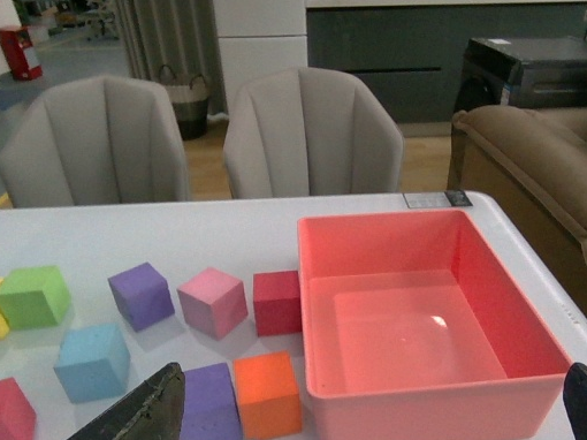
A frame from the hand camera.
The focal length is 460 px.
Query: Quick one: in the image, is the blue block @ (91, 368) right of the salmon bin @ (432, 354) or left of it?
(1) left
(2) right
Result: 1
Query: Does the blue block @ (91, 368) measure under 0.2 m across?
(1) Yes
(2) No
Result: 1
